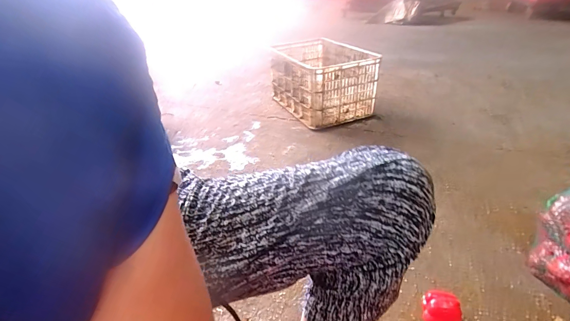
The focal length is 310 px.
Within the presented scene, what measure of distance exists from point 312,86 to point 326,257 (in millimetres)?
987

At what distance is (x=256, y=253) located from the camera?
0.332m

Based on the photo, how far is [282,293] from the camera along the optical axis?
2.350 ft

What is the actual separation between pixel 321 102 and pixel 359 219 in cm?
99.2

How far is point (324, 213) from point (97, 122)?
23.6 centimetres

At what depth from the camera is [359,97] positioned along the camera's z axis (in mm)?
1371

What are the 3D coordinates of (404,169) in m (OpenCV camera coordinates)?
(0.130, 0.010, 0.337)

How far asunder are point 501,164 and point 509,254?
0.772m

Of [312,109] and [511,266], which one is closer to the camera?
[511,266]

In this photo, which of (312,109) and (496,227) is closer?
(496,227)

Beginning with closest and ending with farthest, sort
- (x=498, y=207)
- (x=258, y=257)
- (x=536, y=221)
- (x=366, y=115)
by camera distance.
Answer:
(x=258, y=257) → (x=536, y=221) → (x=498, y=207) → (x=366, y=115)

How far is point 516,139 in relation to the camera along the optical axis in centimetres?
128.8

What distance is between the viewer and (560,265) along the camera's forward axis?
2.135 feet

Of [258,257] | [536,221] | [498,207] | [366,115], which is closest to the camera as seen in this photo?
[258,257]

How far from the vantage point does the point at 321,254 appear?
1.138ft

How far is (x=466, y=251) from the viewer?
743 millimetres

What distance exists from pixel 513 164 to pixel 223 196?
4.556 ft

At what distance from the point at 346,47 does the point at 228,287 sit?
4.401ft

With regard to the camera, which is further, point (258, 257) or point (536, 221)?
point (536, 221)

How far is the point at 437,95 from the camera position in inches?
62.87

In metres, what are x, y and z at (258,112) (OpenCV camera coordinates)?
(-0.133, -0.238, 1.555)

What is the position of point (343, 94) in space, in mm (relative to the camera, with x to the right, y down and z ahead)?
(251, -282, 1324)

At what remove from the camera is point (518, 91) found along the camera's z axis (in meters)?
1.364
